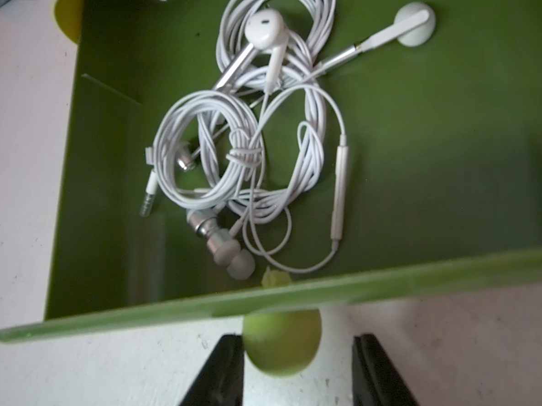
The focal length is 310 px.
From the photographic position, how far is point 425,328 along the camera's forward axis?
10.8 cm

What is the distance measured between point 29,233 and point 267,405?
0.232m

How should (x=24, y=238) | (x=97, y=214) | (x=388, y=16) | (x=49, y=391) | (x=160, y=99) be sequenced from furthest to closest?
(x=24, y=238) → (x=49, y=391) → (x=160, y=99) → (x=97, y=214) → (x=388, y=16)

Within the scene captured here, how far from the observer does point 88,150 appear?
0.160 m

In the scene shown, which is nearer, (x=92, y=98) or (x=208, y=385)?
(x=208, y=385)

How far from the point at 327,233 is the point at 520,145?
0.251 ft

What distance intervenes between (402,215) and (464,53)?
63 millimetres

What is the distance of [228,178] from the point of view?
0.441 feet

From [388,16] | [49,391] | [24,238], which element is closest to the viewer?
[388,16]

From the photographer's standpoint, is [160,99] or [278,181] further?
[160,99]

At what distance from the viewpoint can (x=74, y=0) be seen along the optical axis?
0.535 ft

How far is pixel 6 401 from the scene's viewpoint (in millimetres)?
228

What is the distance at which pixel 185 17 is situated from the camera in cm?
18.8

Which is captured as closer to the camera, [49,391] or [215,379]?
[215,379]

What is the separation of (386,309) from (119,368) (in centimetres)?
14.8

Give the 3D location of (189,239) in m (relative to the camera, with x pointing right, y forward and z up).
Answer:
(-0.041, 0.166, -0.017)

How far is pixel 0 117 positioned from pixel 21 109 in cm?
4.3

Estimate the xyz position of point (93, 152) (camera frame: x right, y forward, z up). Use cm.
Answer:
(-8.7, 16.2, 2.4)

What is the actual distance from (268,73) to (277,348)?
101mm

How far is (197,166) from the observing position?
171 millimetres

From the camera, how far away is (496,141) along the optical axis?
3.87 inches

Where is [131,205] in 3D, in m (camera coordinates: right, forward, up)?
(-0.072, 0.171, 0.000)

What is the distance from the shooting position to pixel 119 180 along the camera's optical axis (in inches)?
6.66
